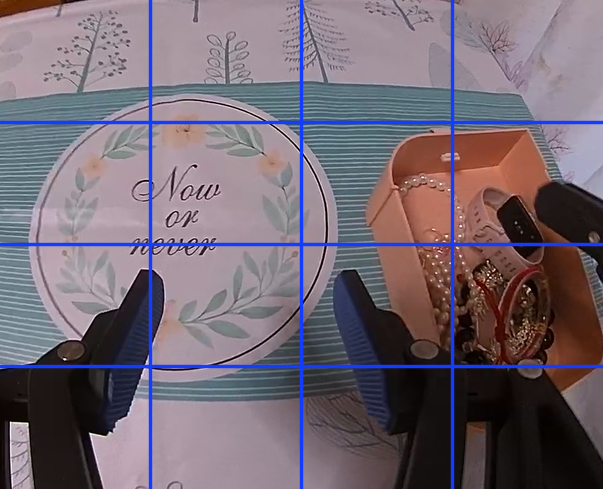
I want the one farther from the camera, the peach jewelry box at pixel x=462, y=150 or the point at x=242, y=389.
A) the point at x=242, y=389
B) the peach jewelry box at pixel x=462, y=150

B

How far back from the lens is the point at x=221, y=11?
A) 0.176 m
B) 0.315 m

B

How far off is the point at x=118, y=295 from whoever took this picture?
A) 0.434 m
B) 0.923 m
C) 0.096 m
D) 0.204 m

D

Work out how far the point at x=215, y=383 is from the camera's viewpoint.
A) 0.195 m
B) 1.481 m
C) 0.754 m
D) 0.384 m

A

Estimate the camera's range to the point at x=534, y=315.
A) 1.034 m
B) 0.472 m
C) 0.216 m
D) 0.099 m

C

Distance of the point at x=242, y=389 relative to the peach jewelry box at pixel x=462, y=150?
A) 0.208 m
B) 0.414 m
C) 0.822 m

A

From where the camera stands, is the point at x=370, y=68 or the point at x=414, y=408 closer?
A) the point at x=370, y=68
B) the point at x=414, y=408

B

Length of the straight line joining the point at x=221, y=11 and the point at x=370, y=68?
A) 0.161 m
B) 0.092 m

A

